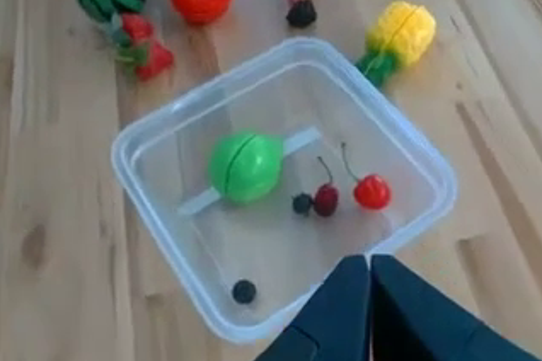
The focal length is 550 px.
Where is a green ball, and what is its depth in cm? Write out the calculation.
Position in the image: (247, 154)
Endpoints: (236, 202), (254, 133)
Apparent size = √((254 − 236)² + (202 − 133)²) = 71 px
Real size ≈ 5.0 cm
Depth = focal length × real size / apparent size = 550 × 5.0 / 71 = 38.7 cm
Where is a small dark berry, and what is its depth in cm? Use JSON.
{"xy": [300, 14], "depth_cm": 48.5}
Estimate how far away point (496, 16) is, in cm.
49.3
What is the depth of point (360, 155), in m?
0.423
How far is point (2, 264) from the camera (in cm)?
38.7
